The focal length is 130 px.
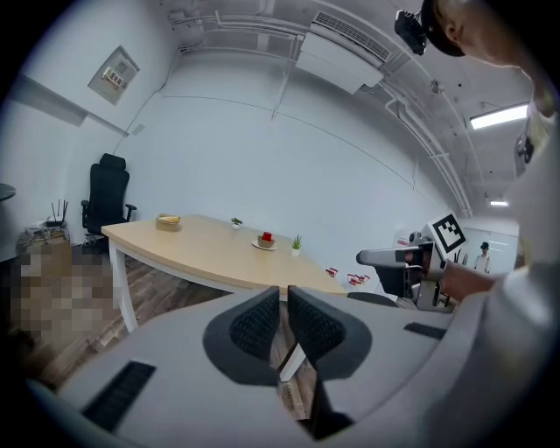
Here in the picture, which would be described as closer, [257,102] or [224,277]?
[224,277]

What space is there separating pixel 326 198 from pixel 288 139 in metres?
0.83

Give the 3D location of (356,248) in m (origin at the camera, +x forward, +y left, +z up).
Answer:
(1.676, -1.026, -0.358)

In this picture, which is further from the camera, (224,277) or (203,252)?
(203,252)

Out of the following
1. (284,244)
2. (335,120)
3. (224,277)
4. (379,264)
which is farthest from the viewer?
(335,120)

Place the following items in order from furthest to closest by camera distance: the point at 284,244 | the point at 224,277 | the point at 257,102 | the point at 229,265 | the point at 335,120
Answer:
the point at 335,120, the point at 257,102, the point at 284,244, the point at 229,265, the point at 224,277

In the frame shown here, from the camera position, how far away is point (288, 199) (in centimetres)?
143.9

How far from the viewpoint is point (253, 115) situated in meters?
1.28

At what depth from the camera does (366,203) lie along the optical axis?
64.76 inches

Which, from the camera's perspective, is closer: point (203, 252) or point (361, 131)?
point (203, 252)

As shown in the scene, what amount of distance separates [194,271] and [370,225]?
6.699ft

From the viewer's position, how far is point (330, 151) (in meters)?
1.49

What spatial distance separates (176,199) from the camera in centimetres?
122.3

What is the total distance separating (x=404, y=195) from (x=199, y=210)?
3.11 metres

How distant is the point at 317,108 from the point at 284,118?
52.3 cm

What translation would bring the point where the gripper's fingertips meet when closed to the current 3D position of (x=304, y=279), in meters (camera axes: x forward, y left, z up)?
(0.400, -0.084, -0.180)

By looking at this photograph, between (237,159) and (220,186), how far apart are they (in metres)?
0.35

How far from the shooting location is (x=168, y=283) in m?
1.08

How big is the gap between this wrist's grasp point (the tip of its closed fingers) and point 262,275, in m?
0.38

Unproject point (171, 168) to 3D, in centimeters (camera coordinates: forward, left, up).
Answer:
(117.8, 124.8, 61.0)

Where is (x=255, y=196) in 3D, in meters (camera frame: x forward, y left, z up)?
(1.374, 0.291, 0.276)

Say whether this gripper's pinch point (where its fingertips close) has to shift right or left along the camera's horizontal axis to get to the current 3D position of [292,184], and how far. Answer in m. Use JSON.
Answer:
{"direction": "right", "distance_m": 0.106}

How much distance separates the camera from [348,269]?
1.69 metres

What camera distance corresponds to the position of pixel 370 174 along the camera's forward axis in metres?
1.63

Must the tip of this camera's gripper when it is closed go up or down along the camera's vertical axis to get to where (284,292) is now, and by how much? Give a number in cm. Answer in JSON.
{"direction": "down", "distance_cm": 17.5}

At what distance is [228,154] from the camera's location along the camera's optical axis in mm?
1285

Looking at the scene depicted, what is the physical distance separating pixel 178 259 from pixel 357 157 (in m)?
2.08
